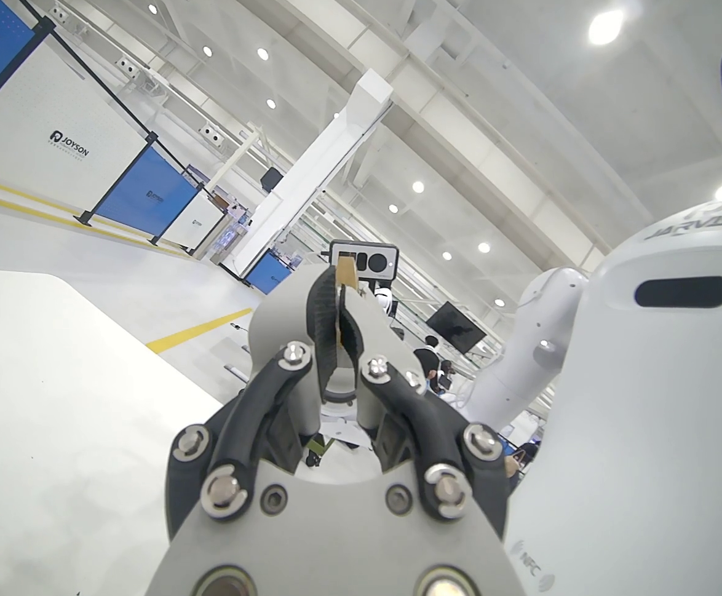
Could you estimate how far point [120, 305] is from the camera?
1.96 m
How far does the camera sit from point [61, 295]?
0.49 m
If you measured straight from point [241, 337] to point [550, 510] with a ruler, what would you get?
3.56 m
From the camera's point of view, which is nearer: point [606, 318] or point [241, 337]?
point [606, 318]
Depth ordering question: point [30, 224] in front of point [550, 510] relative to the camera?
nope
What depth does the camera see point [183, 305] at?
2.87 m
